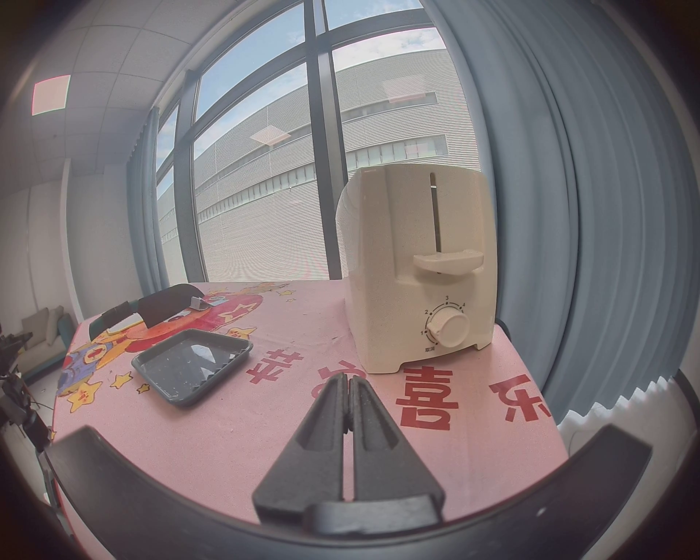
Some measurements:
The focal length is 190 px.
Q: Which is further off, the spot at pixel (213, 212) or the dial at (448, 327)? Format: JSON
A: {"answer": "spot at pixel (213, 212)"}
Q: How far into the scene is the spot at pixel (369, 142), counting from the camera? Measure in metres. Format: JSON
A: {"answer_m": 0.728}
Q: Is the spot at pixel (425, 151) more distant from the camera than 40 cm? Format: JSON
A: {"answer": true}
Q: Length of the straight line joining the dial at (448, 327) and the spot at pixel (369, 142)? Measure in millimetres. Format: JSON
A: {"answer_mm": 882}
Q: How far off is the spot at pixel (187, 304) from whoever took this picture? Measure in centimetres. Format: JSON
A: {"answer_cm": 36.2}
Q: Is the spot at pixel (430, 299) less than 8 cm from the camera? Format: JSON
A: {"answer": false}
